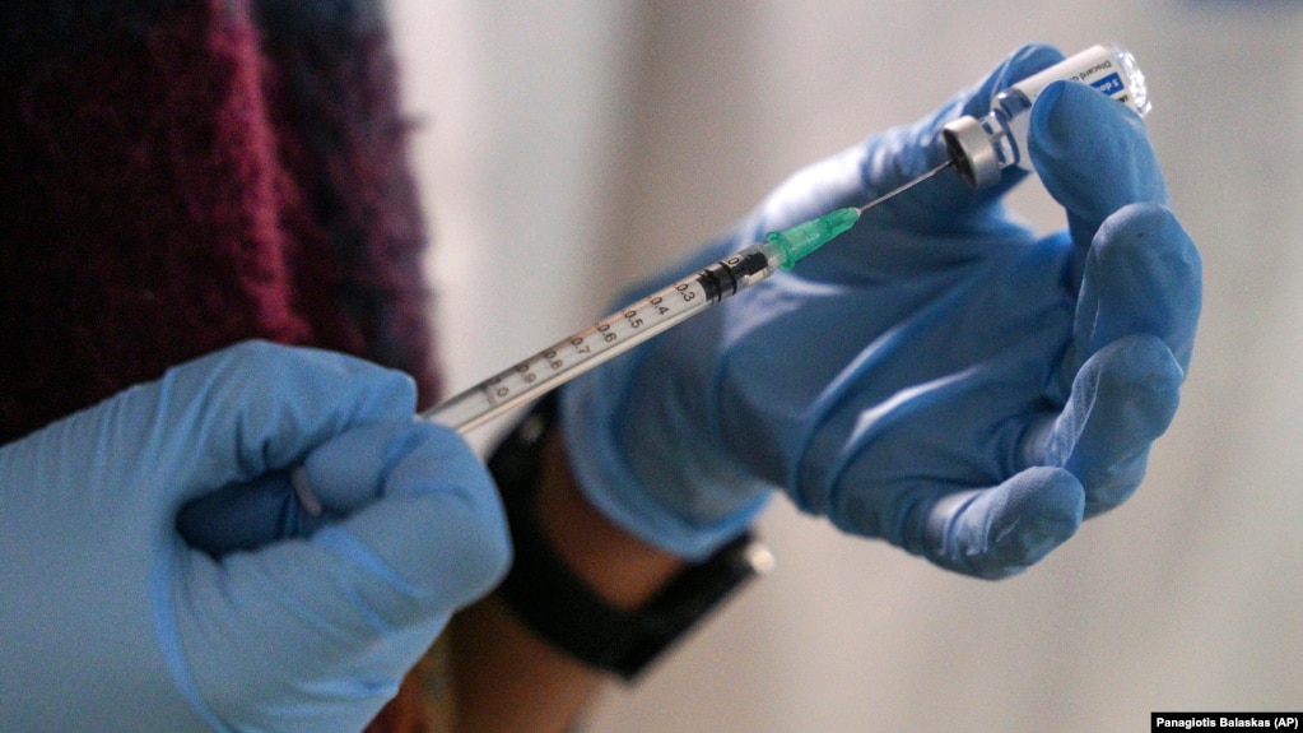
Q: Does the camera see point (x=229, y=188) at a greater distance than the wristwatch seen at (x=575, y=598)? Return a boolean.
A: false
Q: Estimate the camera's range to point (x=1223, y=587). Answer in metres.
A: 0.25 m
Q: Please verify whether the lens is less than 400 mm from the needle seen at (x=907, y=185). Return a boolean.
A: true
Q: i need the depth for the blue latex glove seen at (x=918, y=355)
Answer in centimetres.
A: 21 cm
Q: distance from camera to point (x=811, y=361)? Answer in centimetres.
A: 23 cm
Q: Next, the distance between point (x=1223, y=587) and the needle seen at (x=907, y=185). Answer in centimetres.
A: 14 cm
